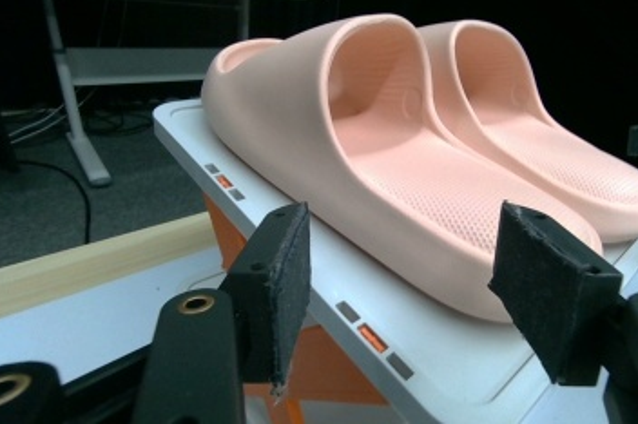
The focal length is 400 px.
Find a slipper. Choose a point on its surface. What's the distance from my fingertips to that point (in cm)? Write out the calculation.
Where the fingertips would meet: pixel (403, 232), depth ~ 11.4 cm
Slipper: pixel (490, 111), depth ~ 29.1 cm
Ahead = object depth - fingertip depth = 29.1 - 11.4 = 17.7 cm
Right of the fingertips ~ 8.0 cm
Down from the fingertips ~ -7.8 cm
Total distance = sqrt(ahead**2 + right**2 + down**2) = sqrt(17.7**2 + 8.0**2 + (-7.8)**2) = 20.9 cm
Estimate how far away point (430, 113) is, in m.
0.216
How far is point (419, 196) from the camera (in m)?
0.158
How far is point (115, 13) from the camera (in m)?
1.678
